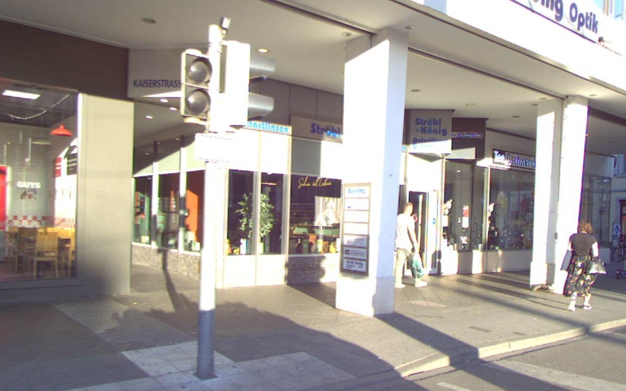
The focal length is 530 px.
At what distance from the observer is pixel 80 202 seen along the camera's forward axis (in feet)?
28.0

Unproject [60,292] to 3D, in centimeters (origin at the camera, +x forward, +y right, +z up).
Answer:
(831, -404, -149)

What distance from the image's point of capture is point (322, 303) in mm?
8631

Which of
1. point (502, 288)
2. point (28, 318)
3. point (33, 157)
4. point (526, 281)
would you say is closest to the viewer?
point (28, 318)

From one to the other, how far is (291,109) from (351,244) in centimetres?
407

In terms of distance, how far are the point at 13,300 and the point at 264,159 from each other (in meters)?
5.15

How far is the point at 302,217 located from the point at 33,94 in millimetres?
10401

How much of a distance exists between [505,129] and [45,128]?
505 inches

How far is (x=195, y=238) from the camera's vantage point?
1250 centimetres

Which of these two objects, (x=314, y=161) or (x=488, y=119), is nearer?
(x=314, y=161)

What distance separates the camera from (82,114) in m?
8.50

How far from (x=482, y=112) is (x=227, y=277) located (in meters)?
8.03

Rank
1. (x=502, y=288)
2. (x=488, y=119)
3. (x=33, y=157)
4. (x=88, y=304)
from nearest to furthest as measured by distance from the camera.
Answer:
(x=88, y=304) → (x=502, y=288) → (x=33, y=157) → (x=488, y=119)

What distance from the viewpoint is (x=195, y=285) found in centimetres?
1003

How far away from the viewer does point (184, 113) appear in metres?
4.77

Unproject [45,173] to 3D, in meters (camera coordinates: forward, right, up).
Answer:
(12.58, -6.40, 0.51)

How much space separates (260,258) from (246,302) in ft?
7.44

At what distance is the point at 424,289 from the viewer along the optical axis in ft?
36.4

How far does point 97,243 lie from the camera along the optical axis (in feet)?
28.5

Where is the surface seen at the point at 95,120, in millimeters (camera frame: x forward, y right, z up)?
(8709, -3580, 1192)

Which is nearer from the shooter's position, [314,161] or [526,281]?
[314,161]

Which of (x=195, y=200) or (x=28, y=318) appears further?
(x=195, y=200)

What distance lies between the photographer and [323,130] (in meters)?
11.8
